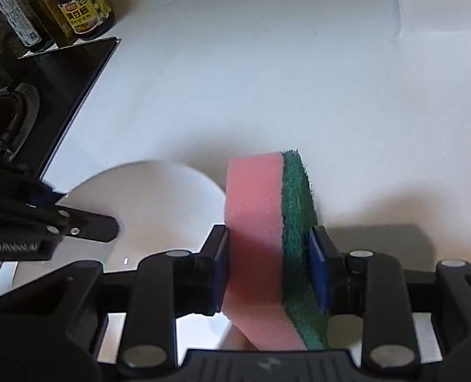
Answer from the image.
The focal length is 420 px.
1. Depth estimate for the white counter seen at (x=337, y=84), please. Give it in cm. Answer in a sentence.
Along the camera's viewing axis, the white counter seen at (x=337, y=84) is 35.4 cm out.
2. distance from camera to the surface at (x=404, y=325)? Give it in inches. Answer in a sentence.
The surface at (x=404, y=325) has a depth from the camera of 2.7 in.
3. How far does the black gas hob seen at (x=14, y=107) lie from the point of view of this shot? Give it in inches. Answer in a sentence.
From the viewpoint of this photo, the black gas hob seen at (x=14, y=107) is 19.4 in away.
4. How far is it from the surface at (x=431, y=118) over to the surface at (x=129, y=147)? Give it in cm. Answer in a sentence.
The distance from the surface at (x=431, y=118) to the surface at (x=129, y=147) is 27.1 cm.
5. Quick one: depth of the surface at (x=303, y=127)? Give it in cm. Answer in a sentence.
The distance from the camera to the surface at (x=303, y=127) is 33.9 cm.
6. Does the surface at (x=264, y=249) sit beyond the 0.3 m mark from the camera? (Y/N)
N
